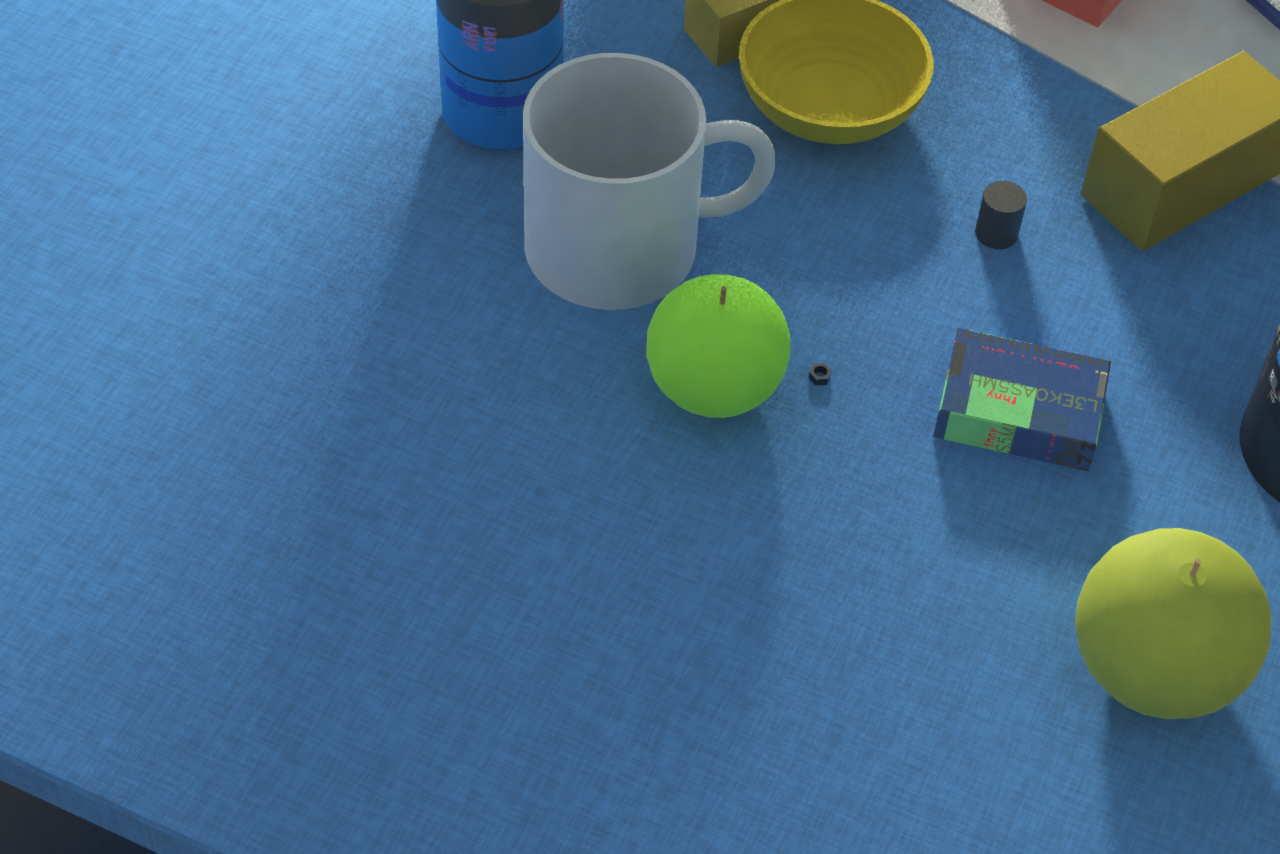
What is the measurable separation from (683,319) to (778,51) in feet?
0.77

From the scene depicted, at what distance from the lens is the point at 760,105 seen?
115.9cm

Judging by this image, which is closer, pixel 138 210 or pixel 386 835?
pixel 386 835

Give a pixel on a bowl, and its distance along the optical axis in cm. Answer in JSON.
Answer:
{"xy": [835, 68], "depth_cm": 121.1}

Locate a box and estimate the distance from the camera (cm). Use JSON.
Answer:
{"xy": [1023, 399], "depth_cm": 105.6}

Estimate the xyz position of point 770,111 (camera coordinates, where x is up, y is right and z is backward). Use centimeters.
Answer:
(16.0, 6.6, -115.4)

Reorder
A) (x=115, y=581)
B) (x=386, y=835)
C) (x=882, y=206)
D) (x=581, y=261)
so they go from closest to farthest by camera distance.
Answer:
(x=386, y=835), (x=115, y=581), (x=581, y=261), (x=882, y=206)

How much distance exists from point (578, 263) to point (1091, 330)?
25.3 centimetres

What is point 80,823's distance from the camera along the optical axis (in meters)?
1.90

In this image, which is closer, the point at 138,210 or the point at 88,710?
the point at 88,710

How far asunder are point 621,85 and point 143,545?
31.7 cm

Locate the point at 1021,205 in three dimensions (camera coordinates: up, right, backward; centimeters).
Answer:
(10.9, 18.8, -112.3)

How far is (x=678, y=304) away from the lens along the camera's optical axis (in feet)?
3.40

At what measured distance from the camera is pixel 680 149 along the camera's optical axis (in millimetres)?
1113

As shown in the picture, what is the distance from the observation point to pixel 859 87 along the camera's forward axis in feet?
3.94

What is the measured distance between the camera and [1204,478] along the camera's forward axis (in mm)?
1059

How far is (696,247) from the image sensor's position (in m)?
1.14

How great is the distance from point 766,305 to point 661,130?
0.416ft

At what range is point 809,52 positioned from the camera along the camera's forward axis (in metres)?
1.21
